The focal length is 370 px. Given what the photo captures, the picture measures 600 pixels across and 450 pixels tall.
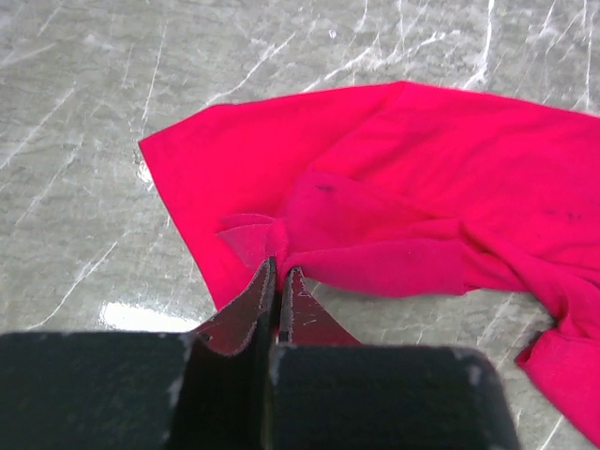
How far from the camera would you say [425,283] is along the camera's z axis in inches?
11.79

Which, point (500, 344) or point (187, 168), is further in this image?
point (500, 344)

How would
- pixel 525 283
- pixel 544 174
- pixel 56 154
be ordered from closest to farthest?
pixel 56 154 < pixel 525 283 < pixel 544 174

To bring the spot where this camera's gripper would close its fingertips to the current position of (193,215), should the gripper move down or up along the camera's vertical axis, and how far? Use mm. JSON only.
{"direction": "up", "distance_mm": 28}

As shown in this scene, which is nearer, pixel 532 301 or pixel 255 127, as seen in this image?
pixel 255 127

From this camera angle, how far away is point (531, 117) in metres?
0.338

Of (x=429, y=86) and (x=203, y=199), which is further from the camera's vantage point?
(x=429, y=86)

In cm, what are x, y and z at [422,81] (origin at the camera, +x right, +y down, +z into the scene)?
(11.4, -13.5, 33.6)

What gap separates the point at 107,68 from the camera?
302mm

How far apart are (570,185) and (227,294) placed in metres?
0.327

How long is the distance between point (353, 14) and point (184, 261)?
26.6 centimetres

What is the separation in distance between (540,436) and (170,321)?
0.346 metres

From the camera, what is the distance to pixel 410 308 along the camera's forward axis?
1.058 ft

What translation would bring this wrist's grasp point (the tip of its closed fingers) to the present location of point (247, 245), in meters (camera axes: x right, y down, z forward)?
(-0.032, -0.005, 0.123)

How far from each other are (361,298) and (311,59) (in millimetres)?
215

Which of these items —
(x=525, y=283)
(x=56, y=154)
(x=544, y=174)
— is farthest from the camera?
(x=544, y=174)

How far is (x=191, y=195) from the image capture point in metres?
0.302

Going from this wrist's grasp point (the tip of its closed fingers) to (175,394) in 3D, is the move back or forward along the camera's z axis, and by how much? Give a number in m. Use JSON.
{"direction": "back", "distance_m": 0.116}

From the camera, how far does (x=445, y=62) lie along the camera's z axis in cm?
34.0

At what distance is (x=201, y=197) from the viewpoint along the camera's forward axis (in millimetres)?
303

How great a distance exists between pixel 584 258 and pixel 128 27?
1.487ft

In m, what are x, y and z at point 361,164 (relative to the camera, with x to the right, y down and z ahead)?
(0.053, -0.053, 0.311)

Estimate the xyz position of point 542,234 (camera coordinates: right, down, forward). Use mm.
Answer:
(222, 7, 331)

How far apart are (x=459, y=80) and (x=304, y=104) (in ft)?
0.498

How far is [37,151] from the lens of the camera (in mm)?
291

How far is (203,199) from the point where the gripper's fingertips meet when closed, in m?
0.174

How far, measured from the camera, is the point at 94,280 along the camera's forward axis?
0.291 metres
